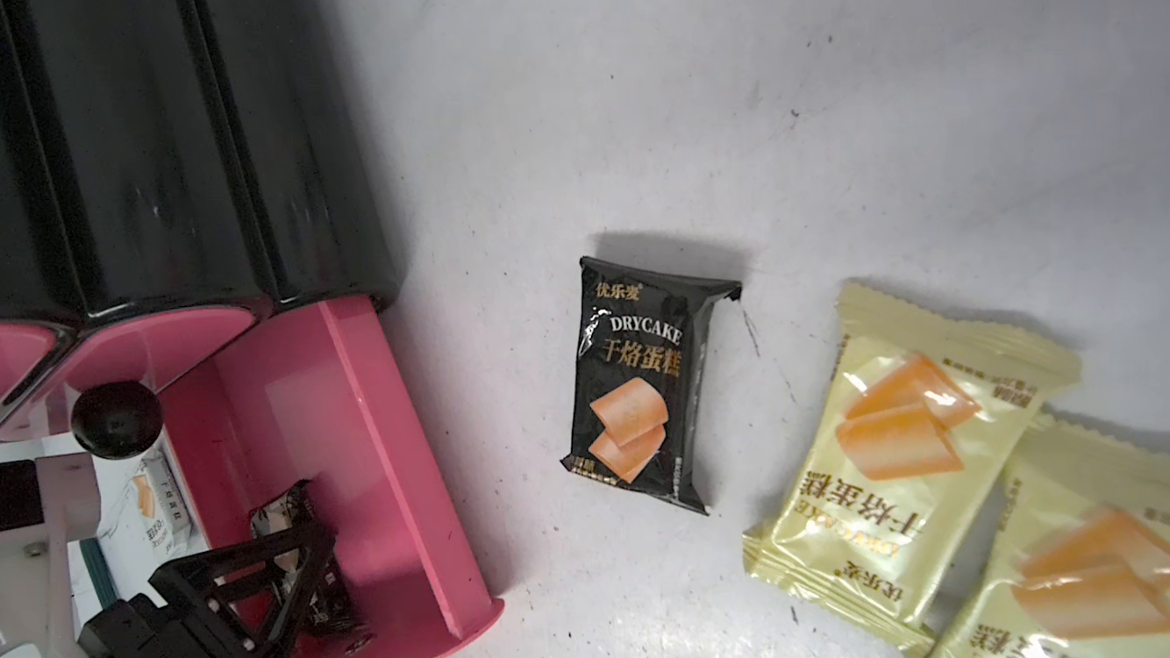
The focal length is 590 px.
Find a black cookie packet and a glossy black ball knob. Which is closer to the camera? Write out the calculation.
Black cookie packet: pixel (646, 311), depth ~ 18.4 cm
Glossy black ball knob: pixel (114, 413), depth ~ 23.2 cm
Compare the depths: 18.4 < 23.2
Closer: black cookie packet
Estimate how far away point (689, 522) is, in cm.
20.5
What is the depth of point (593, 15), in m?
0.198
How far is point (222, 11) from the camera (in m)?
0.214
